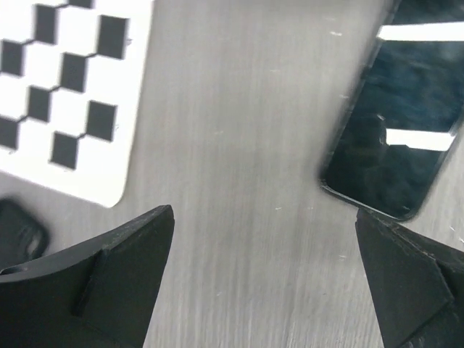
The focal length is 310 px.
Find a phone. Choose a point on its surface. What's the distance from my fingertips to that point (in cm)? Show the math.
Where the fingertips would meet: pixel (262, 213), depth ≈ 14.9 cm
Phone: pixel (441, 36), depth ≈ 20.5 cm
Ahead = object depth − fingertip depth = 20.5 − 14.9 = 5.6 cm
Right of the fingertips ≈ 11.7 cm
Down from the fingertips ≈ -11.0 cm
Total distance = √(ahead² + right² + down²) = √(5.6² + 11.7² + (-11.0)²) = 17.0 cm
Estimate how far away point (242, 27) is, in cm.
24.0
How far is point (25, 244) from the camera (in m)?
0.32
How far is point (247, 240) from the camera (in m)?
0.26
